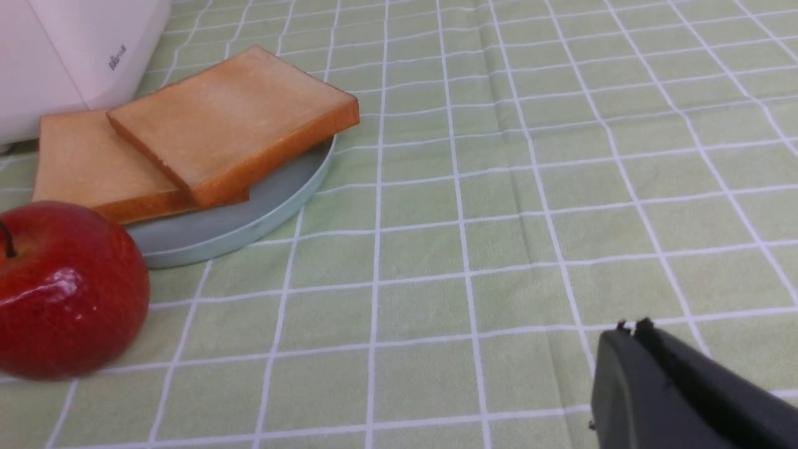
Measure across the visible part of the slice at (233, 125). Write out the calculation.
Physical size ≈ 11.7 cm
Edges: (153, 161), (326, 84)
Apparent size = √((326 - 153)² + (161 - 84)²) = 189 px
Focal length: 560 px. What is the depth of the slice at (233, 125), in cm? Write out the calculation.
Distance from the camera = focal length × physical size / apparent size = 560 × 11.7 / 189 = 34.7 cm
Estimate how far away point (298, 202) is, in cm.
33.7
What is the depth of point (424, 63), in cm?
45.2
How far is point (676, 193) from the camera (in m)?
0.31
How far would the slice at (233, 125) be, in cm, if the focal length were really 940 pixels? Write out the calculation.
Distance from the camera = focal length × physical size / apparent size = 940 × 11.7 / 189 = 58.2 cm
